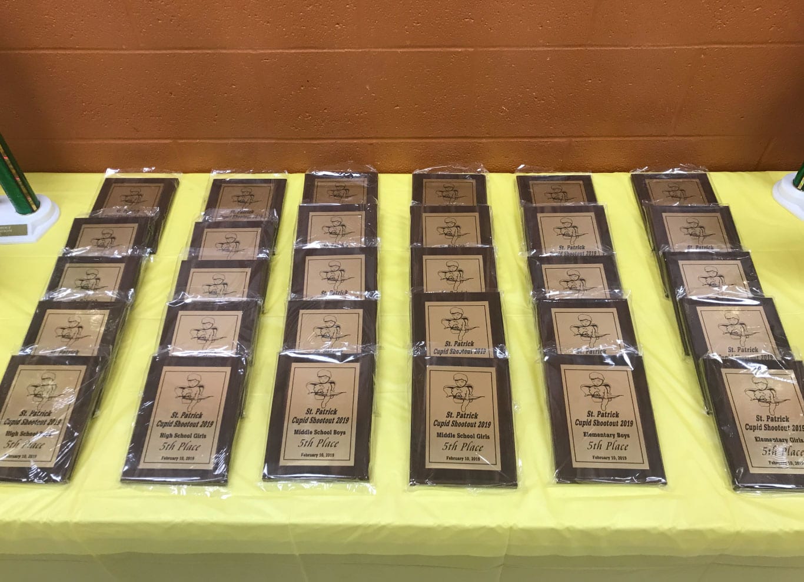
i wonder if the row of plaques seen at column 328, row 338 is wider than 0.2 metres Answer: no
